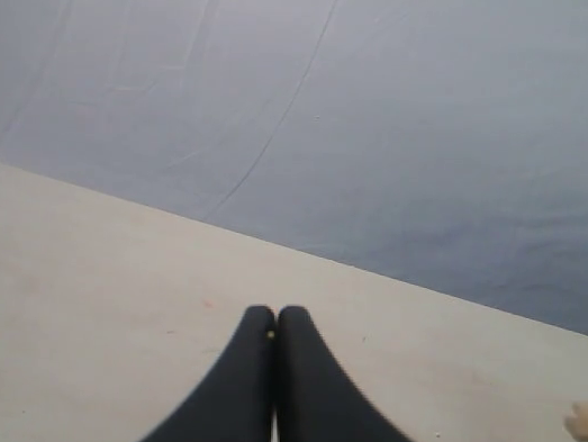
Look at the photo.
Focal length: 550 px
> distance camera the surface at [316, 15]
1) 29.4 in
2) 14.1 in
1)
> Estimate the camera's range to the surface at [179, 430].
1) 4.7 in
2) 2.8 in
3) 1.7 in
2)
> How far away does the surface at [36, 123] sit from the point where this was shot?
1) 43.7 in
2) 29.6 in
2)
